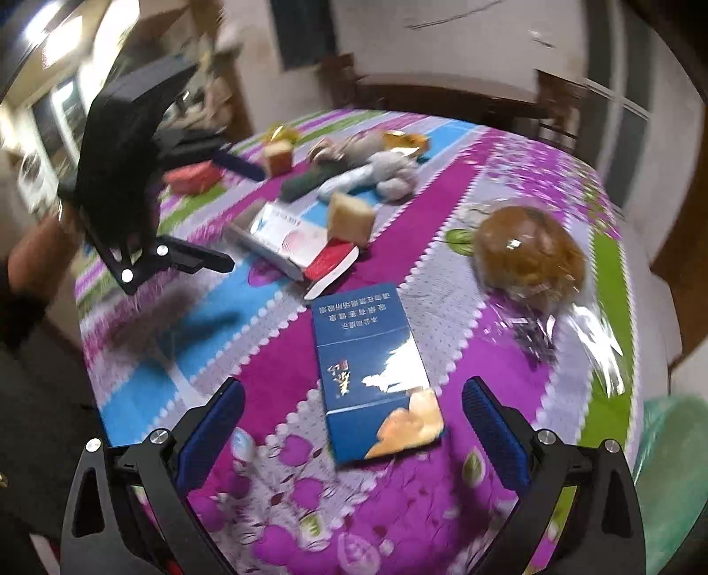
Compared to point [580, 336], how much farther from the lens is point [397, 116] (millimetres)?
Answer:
411 millimeters
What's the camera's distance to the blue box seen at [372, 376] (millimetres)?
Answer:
147 millimeters
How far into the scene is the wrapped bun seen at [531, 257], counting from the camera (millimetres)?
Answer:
162 millimeters
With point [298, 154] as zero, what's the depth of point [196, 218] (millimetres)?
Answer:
-101 millimeters
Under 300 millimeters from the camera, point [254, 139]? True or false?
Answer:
false
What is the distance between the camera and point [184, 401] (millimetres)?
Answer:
164 millimeters
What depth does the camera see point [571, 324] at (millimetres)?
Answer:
165 millimeters
